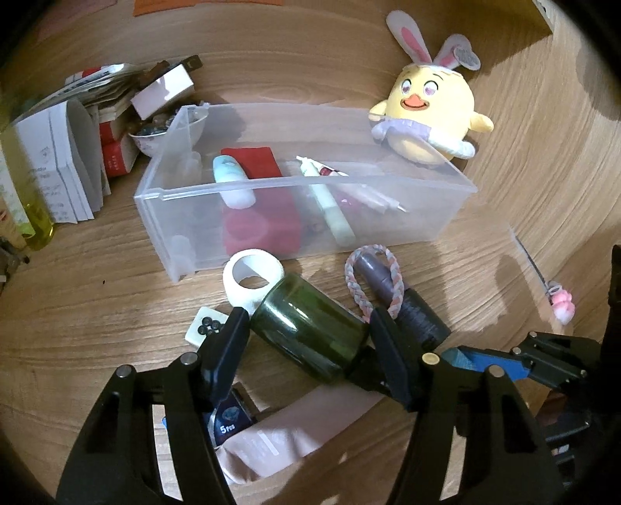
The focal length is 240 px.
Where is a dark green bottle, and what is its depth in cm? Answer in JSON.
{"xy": [306, 330], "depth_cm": 10.9}
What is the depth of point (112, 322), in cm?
12.0
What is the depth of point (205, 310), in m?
0.128
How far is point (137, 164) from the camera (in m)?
0.240
